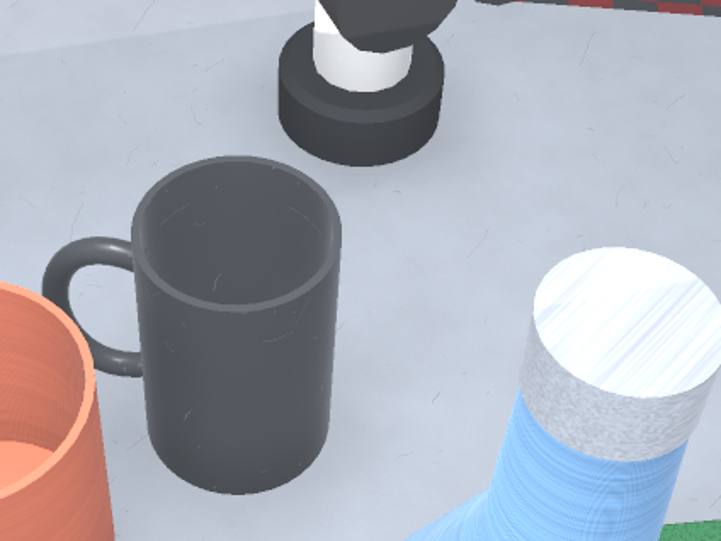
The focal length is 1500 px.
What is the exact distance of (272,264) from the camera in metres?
0.564

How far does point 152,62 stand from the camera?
0.719 meters

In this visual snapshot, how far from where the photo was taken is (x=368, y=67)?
0.650 meters

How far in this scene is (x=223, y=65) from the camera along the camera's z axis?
0.720 m

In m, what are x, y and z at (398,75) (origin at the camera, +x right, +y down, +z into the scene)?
(0.017, -0.086, 0.663)

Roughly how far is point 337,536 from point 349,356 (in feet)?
0.274

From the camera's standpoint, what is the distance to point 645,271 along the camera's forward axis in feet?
0.799

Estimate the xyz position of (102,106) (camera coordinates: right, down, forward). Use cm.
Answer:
(-12.1, -7.7, 69.7)

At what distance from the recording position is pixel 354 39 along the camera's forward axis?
2.031 ft

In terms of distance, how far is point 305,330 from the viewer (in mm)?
503

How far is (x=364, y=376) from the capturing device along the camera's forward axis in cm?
60.2

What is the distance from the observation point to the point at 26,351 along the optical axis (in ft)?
1.707

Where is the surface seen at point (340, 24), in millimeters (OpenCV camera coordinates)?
(-8, -100, 609)
